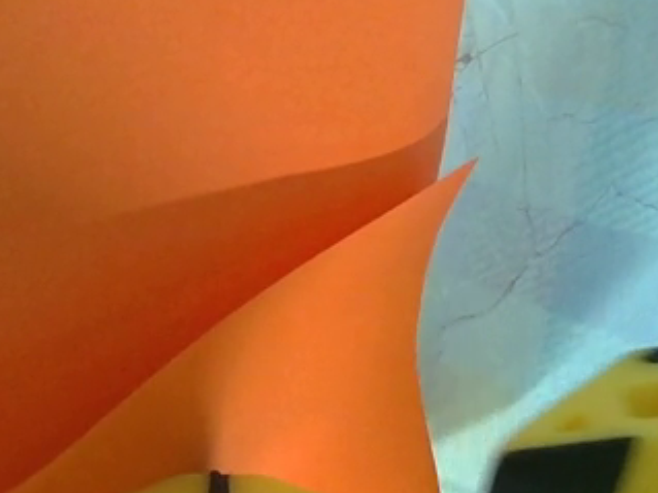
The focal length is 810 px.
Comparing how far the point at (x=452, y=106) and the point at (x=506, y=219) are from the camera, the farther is the point at (x=506, y=219).
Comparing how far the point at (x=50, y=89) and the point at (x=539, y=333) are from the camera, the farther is the point at (x=539, y=333).
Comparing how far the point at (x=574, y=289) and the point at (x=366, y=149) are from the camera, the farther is the point at (x=574, y=289).
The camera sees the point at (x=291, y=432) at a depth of 102 millimetres.
